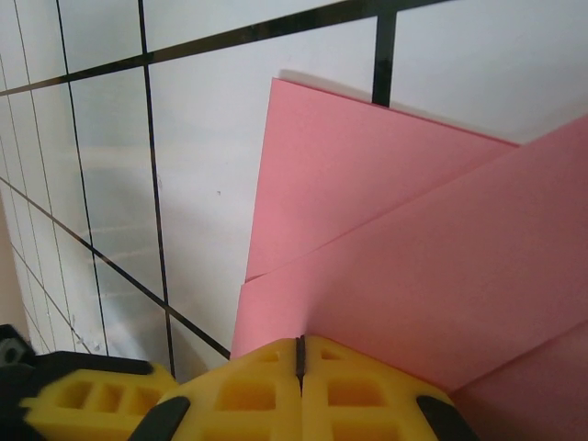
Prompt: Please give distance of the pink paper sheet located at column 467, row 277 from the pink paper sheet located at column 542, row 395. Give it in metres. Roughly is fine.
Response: 0.02

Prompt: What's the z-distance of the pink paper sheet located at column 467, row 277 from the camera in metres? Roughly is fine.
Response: 0.06

